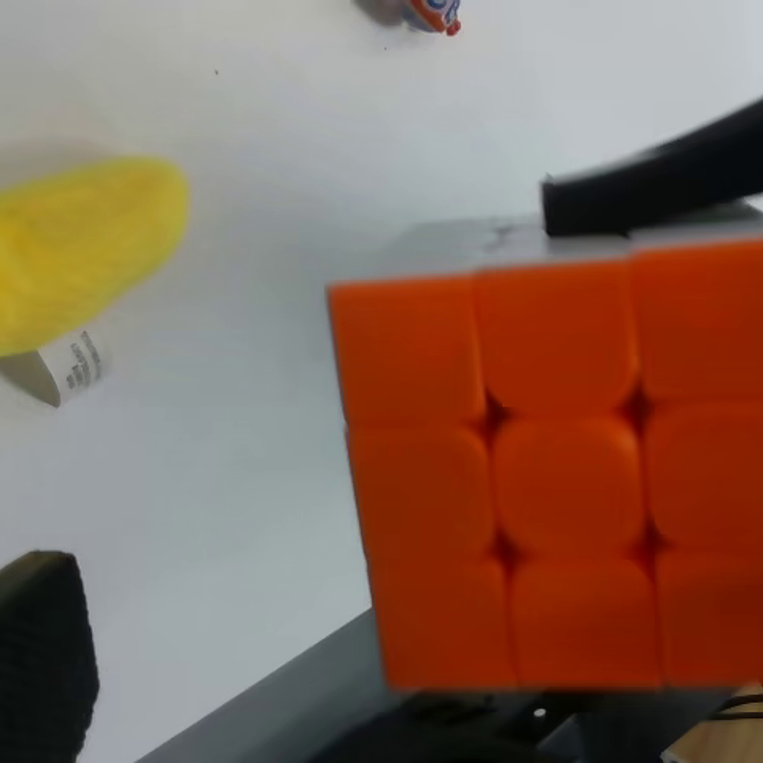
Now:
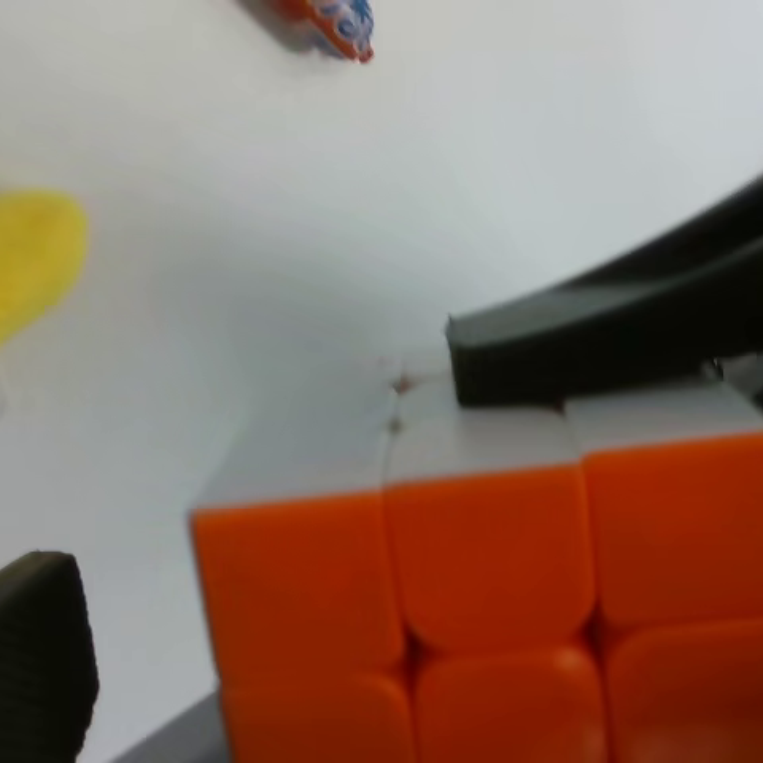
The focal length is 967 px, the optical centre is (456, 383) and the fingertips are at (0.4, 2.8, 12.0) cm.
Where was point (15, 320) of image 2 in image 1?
[122, 280]
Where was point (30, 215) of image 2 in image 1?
[138, 179]
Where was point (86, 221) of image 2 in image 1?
[189, 188]
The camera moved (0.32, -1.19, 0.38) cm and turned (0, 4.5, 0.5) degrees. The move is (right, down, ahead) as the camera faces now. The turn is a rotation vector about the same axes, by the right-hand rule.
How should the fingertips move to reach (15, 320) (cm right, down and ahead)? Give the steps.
In image 1: (122, 280)
Lens distortion: small
With the camera's turn undone = (122, 280) rotated by (0, -4.5, -0.5) degrees = (34, 280)
Disparity in y = 280 - 320 = -40 px
Pixels from centre = 280 - 383 = -103 px
Depth = (focal length * move down - pixels from centre * move ahead) / disparity = (967 * (-1.19) - (-103) * 0.38) / (-40) = (-1150.73 - (-39.14)) / (-40) = -1111.59 / (-40) = 27.8 cm
Right of the camera ≈ -12.5 cm
Down from the camera ≈ -1.8 cm
From the fingertips = (right, down, depth) - fingertips = (-12.5, -1.8, 27.8) - (0.4, 2.8, 12.0) = (-12.9, -4.6, 15.8) cm
Between the fingers? no
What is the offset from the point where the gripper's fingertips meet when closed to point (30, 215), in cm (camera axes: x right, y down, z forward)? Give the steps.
In image 1: (138, 179)
Lens distortion: small
With the camera's turn undone = (138, 179) rotated by (0, -4.5, -0.5) degrees = (50, 176)
Disparity in y = 176 - 215 = -39 px
Pixels from centre = 176 - 383 = -207 px
Depth = (focal length * move down - pixels from centre * move ahead) / disparity = (967 * (-1.19) - (-207) * 0.38) / (-39) = (-1150.73 - (-78.66)) / (-39) = -1072.07 / (-39) = 27.5 cm
Right of the camera ≈ -11.9 cm
Down from the camera ≈ -4.7 cm
From the fingertips = (right, down, depth) - fingertips = (-11.9, -4.7, 27.5) - (0.4, 2.8, 12.0) = (-12.3, -7.5, 15.5) cm
Between the fingers? no
